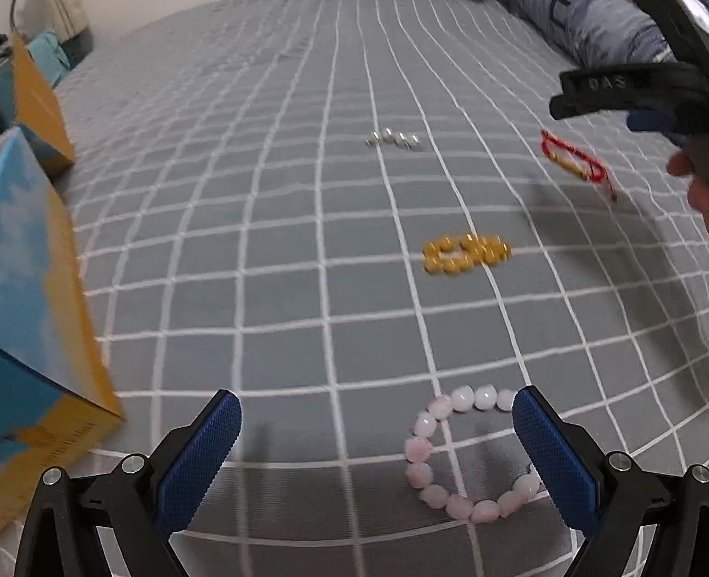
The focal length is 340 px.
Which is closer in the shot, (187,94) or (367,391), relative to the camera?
(367,391)

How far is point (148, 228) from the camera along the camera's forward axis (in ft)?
0.738

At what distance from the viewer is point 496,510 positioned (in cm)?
11.3

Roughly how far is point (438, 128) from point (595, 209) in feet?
0.546

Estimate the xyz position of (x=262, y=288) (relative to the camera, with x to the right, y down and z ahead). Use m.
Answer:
(-0.054, 0.000, 0.192)

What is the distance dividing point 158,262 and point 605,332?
29.9cm

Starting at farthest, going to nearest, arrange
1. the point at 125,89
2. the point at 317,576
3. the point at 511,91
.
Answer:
the point at 125,89
the point at 511,91
the point at 317,576

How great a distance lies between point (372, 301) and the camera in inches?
7.29

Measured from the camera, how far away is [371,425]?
0.483 ft

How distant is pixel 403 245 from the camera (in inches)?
8.11

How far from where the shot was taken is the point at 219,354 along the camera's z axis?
0.171 meters

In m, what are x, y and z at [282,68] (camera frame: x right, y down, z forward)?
(-0.117, -0.339, 0.435)

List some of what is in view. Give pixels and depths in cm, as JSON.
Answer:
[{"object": "grey checked bed", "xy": [268, 269], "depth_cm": 19.9}]

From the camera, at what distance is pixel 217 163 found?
0.269 metres

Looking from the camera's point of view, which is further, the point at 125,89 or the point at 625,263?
the point at 125,89

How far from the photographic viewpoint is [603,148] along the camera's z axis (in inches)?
11.66

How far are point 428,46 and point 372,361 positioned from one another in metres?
0.621

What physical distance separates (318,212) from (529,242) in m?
0.145
